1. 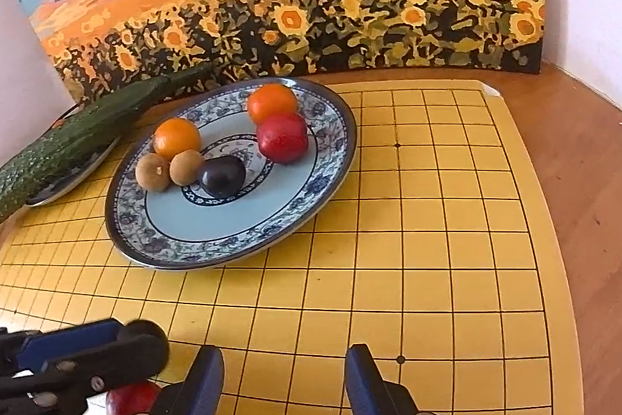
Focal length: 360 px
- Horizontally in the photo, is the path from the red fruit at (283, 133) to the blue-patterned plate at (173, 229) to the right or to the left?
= left
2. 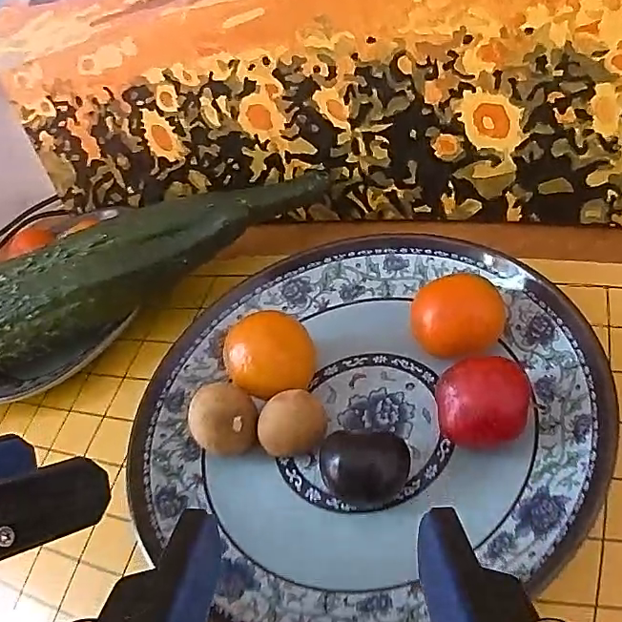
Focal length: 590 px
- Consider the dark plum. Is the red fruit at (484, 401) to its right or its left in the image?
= right
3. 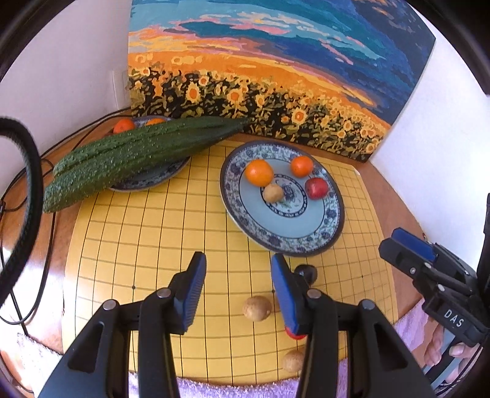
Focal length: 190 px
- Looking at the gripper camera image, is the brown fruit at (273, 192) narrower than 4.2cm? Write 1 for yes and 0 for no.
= 1
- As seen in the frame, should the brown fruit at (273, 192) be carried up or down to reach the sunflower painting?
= up
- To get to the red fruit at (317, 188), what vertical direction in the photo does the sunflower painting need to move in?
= down
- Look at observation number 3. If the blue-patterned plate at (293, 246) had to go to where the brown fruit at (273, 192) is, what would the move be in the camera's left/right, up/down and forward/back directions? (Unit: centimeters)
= 2.1 to the left, 6.1 up and 1.6 forward
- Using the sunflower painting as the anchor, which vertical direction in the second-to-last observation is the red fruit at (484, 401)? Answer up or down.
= down
